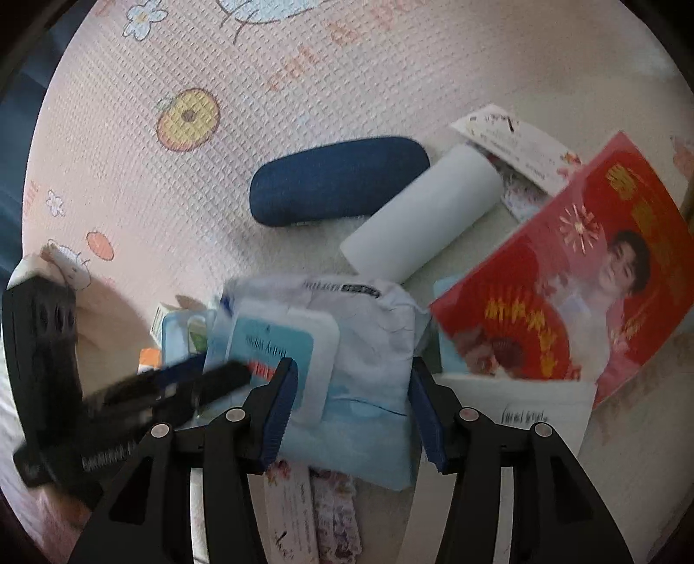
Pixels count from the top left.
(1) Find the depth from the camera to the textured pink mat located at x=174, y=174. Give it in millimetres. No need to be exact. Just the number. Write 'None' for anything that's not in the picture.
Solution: 187
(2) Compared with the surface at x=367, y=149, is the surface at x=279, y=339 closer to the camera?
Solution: Yes.
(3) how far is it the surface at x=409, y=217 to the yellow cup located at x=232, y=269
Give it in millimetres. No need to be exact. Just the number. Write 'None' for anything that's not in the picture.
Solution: None
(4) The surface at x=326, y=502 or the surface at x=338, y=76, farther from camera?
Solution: surface at x=338, y=76
